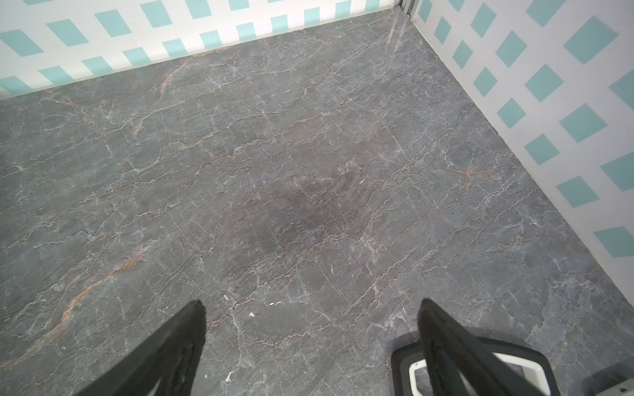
Between the point at (454, 234) and the point at (123, 49), the lens is nearest to the point at (454, 234).
From the lens, the point at (573, 159) is about 10.4 inches away.
The actual distance between the point at (454, 234) and the point at (517, 132) is close to 7.8 inches.
Of the point at (333, 18) and the point at (388, 186), the lower depth value goes to the point at (388, 186).
For the point at (262, 232) versus the point at (517, 132), closer to the camera is the point at (262, 232).
The vector from the point at (333, 18) to the point at (123, 49) has a length of 13.9 inches.
